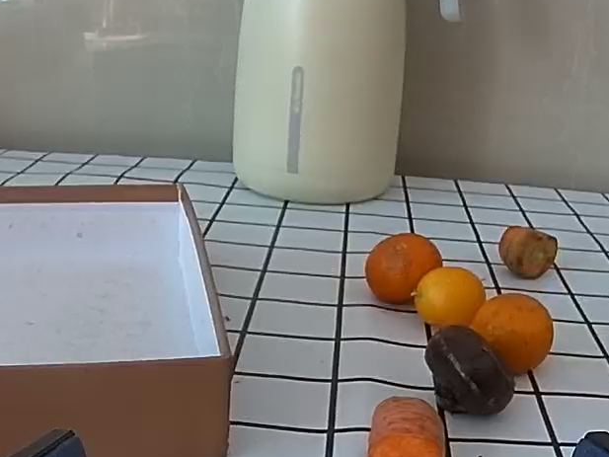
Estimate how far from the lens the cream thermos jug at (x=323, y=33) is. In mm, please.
518
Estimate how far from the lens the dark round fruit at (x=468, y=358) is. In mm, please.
297
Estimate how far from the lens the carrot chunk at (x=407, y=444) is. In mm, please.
255
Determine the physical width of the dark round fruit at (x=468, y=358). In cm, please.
3.0
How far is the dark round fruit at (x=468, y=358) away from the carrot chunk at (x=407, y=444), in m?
0.057
